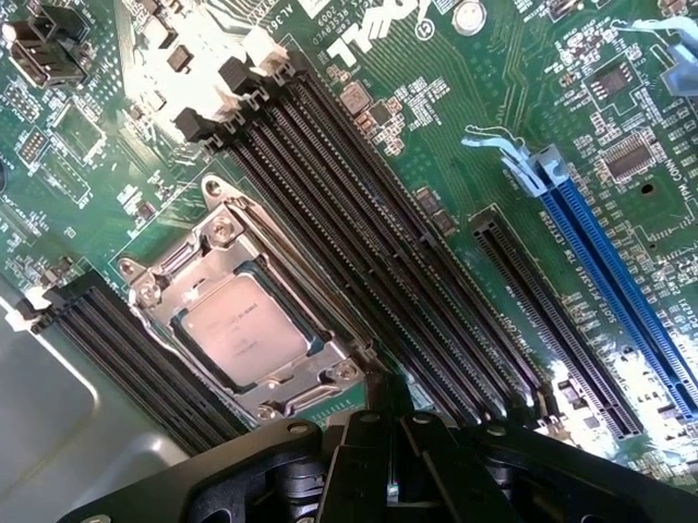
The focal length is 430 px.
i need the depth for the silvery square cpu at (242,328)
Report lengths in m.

0.160

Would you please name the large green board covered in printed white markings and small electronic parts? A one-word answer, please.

Motherboard

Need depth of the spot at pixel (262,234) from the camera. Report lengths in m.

0.145

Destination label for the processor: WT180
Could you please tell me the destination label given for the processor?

WT180

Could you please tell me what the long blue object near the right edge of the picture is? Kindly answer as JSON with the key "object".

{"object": "blue memory slot"}

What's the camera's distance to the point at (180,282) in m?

0.159

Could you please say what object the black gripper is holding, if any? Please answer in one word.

Nothing

